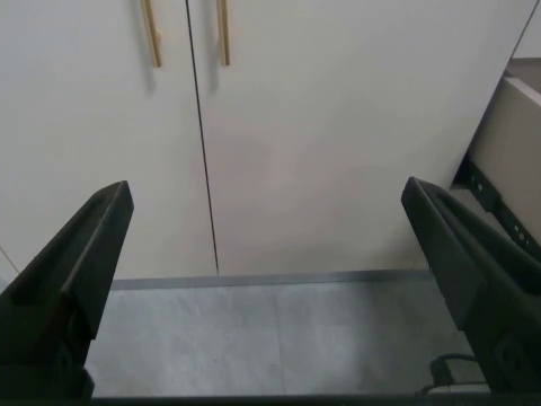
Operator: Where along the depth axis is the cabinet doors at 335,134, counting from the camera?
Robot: approx. 48.4 cm
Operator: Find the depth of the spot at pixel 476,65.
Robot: approx. 43.8 cm
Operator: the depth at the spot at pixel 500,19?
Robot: approx. 40.5 cm
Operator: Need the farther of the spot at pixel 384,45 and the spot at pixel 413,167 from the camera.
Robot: the spot at pixel 413,167
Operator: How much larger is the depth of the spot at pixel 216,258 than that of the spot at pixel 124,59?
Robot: approx. 25.1 cm
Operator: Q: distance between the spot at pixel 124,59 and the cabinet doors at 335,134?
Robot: approx. 27.2 cm
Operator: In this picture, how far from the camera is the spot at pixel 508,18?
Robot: approx. 40.5 cm
